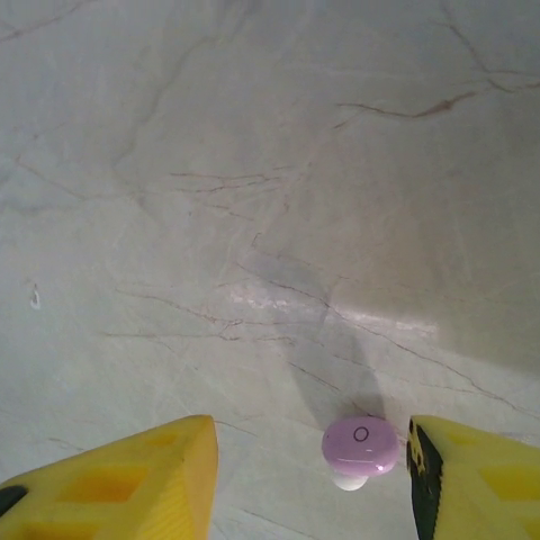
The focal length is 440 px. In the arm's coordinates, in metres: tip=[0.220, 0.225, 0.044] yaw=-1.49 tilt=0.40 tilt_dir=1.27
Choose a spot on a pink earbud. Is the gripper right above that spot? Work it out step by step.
Pink earbud: pixel (360, 441)
Where the gripper would land: (355, 361)
Gap right in the picture ≈ 0.003 m
Gap up in the picture ≈ -0.020 m
Picture right, in the arm's axes = (cos(yaw), sin(yaw)) = (cos(-1.49), sin(-1.49)) = (0.081, -0.997)
Picture up, in the arm's axes = (-sin(yaw), cos(yaw)) = (0.997, 0.081)
Move = gap right · picture right + gap up · picture up = 0.003 · (0.081, -0.997) + (-0.020) · (0.997, 0.081) = (-0.020, -0.005) m
Goal = tip + move = (0.220, 0.225) + (-0.020, -0.005) = (0.200, 0.220) m
Distance to move = √((-0.020)² + (-0.005)²) = 0.021 m
Lined up (within 0.02 m)? 0.021 ≥ 0.02, so no
